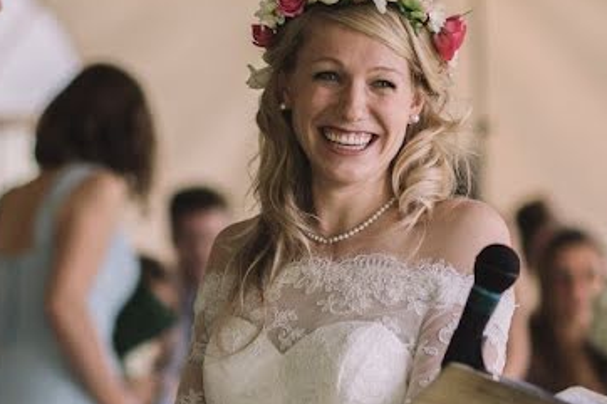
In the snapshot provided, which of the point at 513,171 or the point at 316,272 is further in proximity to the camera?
the point at 513,171

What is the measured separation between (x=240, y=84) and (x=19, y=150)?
1.10 metres

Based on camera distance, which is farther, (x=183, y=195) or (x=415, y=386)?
(x=183, y=195)

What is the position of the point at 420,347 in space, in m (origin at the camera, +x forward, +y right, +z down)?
(3.38, 0.19, 0.24)

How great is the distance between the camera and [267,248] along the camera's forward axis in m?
3.60

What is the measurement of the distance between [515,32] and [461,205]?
22.1ft

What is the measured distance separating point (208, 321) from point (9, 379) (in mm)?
2235

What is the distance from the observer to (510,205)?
33.3 ft

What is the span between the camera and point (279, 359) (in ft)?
11.4

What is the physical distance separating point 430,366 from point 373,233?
299mm

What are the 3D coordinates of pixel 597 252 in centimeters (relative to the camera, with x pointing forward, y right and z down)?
(713, 102, 17)

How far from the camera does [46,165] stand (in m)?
5.73

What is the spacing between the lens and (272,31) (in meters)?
3.70

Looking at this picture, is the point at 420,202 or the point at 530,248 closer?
the point at 420,202

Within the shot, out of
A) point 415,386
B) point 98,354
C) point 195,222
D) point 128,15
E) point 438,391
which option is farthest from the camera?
point 128,15

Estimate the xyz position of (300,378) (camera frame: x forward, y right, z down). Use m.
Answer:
(3.43, 0.00, 0.29)

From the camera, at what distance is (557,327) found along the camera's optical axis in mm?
6984

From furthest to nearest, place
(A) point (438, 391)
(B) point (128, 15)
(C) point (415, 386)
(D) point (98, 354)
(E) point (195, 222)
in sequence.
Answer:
(B) point (128, 15)
(E) point (195, 222)
(D) point (98, 354)
(C) point (415, 386)
(A) point (438, 391)

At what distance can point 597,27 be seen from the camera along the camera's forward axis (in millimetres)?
10188

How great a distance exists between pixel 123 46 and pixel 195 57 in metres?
0.35

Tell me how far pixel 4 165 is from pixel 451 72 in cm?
638

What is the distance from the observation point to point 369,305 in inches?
135

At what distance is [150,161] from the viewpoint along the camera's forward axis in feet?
18.7
